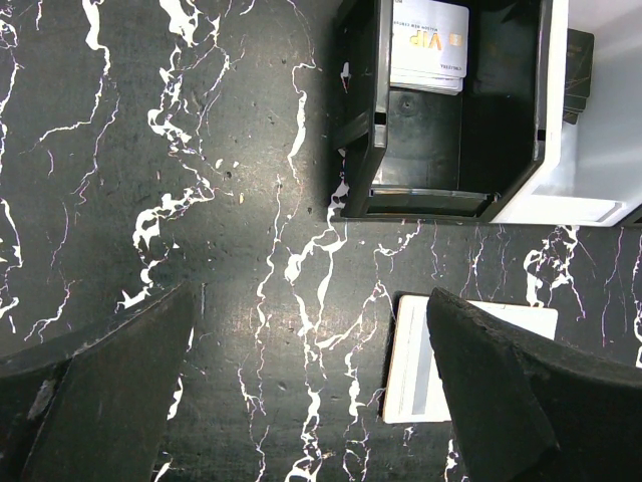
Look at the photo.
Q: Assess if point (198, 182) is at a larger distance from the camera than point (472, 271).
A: no
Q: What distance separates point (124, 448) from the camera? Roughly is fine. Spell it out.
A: four inches
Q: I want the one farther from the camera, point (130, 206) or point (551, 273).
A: point (551, 273)
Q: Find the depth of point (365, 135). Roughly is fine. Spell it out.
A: nine inches
